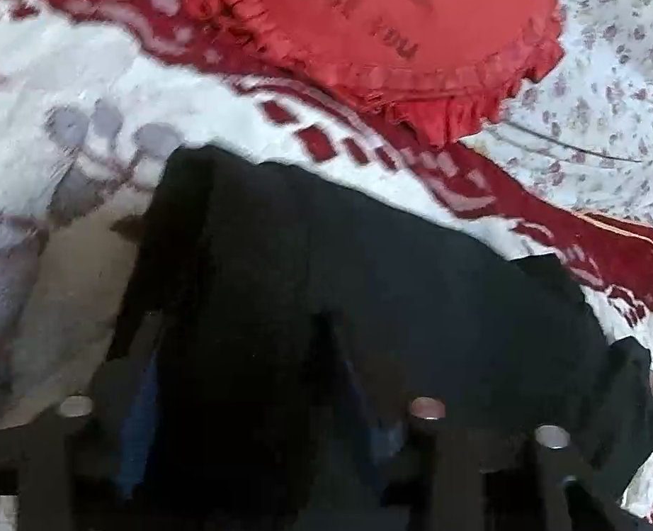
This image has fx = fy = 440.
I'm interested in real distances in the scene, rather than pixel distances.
What is the Euclidean distance between pixel (586, 136) and pixel (10, 213)?
26.5 inches
In the actual world, pixel (166, 228) is how far from pixel (288, 342)?
2.3 inches
Depth of pixel (134, 378) from the viewer?
3.4 inches
For this image, determine the depth of pixel (288, 342).
5.8 inches
